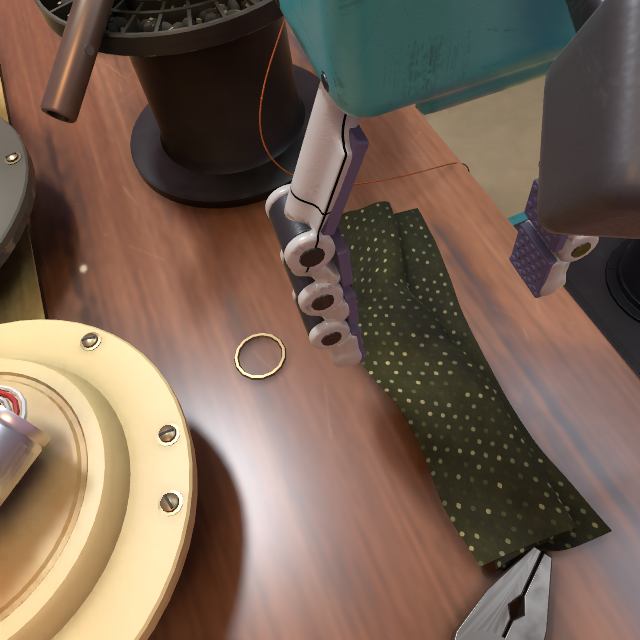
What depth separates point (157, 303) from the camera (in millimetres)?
329

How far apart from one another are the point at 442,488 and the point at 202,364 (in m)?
0.14

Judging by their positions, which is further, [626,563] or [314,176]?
[626,563]

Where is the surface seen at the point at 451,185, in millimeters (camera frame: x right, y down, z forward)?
(79, -80, 352)

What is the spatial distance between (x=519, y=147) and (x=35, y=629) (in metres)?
1.47

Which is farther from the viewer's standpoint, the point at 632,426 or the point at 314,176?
the point at 632,426

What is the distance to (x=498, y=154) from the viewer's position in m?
1.43

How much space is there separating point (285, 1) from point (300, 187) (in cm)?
4.6

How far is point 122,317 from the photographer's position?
0.33 metres

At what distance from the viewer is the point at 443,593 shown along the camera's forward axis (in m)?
0.24

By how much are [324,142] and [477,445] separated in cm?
15.9

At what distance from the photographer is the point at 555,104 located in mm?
74

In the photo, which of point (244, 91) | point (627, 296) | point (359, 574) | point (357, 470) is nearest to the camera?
point (359, 574)

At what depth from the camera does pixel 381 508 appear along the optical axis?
0.843 ft

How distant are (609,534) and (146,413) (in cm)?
19.6

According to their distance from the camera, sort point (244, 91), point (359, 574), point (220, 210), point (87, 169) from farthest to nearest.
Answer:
point (87, 169) > point (220, 210) > point (244, 91) > point (359, 574)

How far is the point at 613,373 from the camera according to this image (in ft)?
0.91

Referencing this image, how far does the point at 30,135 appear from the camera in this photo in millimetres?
421

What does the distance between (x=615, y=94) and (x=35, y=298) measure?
1.097 ft

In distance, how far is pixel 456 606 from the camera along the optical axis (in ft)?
0.77

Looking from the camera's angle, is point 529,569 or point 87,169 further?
point 87,169

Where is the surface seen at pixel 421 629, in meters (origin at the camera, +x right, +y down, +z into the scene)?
(0.040, 0.122, 0.231)

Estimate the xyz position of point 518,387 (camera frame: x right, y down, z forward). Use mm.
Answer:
(94, 32, 280)
